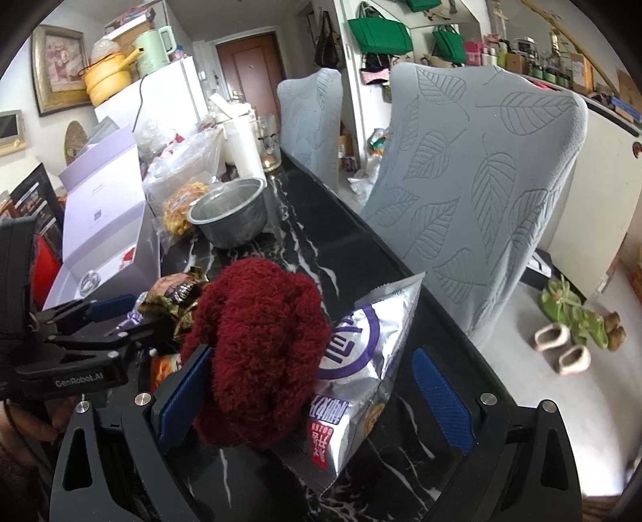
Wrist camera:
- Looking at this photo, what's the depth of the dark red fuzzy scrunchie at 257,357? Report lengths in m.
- Roughly 0.095 m from the viewpoint.
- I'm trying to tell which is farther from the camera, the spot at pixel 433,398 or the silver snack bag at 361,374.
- The silver snack bag at 361,374, by depth.
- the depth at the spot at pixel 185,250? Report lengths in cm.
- Looks like 30.0 cm.
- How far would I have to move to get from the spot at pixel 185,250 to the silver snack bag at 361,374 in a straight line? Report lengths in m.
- About 0.284 m, straight-line.
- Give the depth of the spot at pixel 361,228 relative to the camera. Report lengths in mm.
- Approximately 265 mm.
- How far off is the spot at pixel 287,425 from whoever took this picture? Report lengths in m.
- Around 0.098 m.
